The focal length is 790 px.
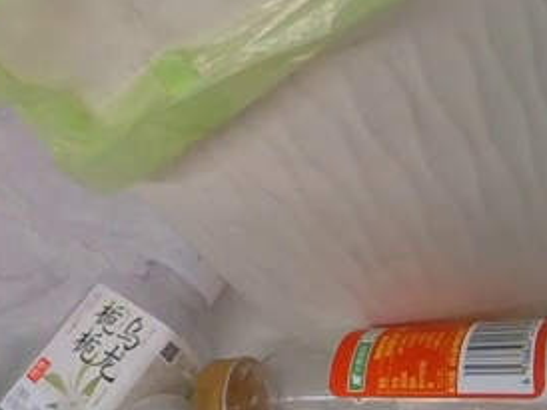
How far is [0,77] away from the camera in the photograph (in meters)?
0.227

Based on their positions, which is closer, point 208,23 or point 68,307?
point 208,23

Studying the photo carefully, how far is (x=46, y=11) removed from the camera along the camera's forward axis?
0.205 m

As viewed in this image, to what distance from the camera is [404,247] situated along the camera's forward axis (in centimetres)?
29.4

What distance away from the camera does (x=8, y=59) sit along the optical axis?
222 millimetres

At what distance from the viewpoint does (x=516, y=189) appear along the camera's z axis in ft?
0.943

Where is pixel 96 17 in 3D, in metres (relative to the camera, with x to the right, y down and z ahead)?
(-0.048, -0.051, 0.207)

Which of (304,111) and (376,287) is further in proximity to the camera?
(376,287)

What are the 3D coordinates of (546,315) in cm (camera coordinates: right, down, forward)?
(10.9, 4.4, 35.0)

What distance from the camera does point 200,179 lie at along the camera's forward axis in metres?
0.263

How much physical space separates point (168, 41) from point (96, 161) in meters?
0.053

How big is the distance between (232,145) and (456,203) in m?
0.083

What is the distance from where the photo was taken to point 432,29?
0.734ft

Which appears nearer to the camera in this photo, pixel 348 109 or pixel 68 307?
pixel 348 109

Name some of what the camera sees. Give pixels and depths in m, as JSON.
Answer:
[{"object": "bin", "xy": [454, 77], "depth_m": 0.240}, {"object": "orange-labelled bottle", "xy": [434, 407], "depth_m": 0.284}]

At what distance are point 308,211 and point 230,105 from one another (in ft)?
0.228

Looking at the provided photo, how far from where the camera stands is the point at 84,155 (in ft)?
0.811

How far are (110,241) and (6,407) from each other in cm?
14.8
